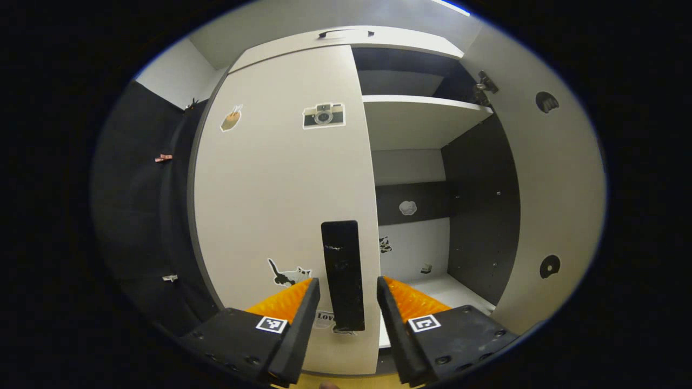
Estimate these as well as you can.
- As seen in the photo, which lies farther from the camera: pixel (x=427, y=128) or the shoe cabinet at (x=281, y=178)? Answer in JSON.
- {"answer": "pixel (x=427, y=128)"}
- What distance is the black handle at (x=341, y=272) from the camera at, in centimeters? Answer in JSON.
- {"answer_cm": 13.4}
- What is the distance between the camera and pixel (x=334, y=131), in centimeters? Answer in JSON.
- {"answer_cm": 17.8}
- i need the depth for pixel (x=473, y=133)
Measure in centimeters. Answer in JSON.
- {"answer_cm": 27.2}
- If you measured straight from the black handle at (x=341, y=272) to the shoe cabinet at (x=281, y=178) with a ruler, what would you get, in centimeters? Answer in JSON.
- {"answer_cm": 12.5}
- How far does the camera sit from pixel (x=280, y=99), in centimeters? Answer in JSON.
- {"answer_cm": 18.6}
